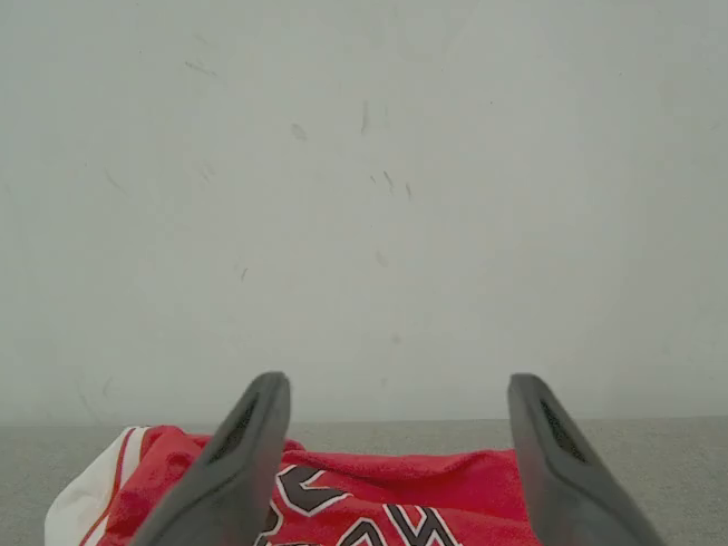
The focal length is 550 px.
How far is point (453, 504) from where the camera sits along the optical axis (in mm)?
308

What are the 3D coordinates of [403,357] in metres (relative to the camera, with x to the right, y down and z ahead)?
(0.042, 0.092, 0.593)

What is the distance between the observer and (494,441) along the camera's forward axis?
0.438m

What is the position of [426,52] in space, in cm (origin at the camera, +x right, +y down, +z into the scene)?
(5.6, -19.6, 50.7)

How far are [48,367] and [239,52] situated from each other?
43.6cm

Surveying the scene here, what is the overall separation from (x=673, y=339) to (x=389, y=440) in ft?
1.024

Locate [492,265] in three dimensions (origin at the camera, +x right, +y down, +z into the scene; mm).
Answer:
(128, -7, 549)

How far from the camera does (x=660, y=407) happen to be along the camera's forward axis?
555mm

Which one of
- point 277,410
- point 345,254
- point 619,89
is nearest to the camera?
point 277,410

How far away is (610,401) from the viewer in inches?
22.23

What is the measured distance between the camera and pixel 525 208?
527mm

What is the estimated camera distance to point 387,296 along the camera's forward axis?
0.577m

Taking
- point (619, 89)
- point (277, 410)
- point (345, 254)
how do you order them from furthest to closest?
1. point (345, 254)
2. point (619, 89)
3. point (277, 410)

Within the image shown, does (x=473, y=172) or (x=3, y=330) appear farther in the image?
(x=3, y=330)

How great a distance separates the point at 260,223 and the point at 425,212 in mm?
170

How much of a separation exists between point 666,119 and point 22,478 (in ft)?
2.062

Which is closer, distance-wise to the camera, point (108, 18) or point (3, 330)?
point (108, 18)

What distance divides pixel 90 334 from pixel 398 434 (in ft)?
1.296

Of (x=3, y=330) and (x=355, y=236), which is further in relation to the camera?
(x=3, y=330)

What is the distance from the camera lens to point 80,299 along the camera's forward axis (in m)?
0.641

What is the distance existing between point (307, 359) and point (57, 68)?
0.381 meters

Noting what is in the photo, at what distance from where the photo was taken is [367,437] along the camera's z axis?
0.469 meters

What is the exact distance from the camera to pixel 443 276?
560 mm
